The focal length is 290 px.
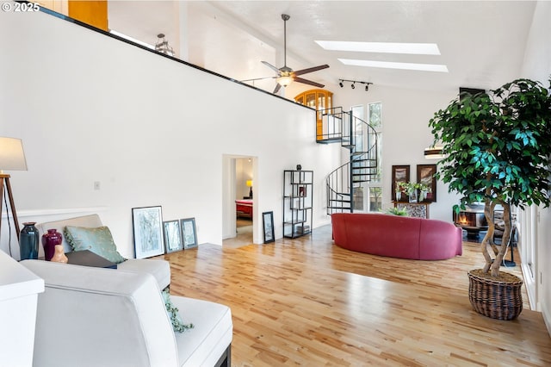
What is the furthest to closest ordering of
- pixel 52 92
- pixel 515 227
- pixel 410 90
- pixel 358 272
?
pixel 410 90, pixel 515 227, pixel 358 272, pixel 52 92

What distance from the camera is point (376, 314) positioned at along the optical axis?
283cm

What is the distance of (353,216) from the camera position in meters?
6.11

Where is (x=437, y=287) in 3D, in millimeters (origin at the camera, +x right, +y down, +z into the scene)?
(2313, 1478, 4121)

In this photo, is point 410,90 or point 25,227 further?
point 410,90

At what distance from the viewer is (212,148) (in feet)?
18.6

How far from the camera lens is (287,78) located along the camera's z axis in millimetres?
5328

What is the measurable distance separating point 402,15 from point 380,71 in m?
3.14

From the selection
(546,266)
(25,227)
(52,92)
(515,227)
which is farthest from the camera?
(515,227)

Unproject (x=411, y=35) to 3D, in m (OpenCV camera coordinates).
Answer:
(1.96, -2.12, 4.16)

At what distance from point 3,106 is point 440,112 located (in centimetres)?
472

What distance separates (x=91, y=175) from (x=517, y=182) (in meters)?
4.79

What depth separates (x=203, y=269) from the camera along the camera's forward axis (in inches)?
163

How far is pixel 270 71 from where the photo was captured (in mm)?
8953

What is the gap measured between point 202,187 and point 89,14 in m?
3.27

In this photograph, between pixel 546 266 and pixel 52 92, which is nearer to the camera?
pixel 546 266

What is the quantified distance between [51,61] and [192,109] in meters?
2.12

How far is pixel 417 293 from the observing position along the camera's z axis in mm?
3355

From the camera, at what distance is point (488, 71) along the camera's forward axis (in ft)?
16.5

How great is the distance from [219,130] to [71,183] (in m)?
2.76

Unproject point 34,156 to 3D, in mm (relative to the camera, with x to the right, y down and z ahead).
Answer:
(-2879, -323, 3447)

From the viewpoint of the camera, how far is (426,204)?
8141 millimetres

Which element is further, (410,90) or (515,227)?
(410,90)
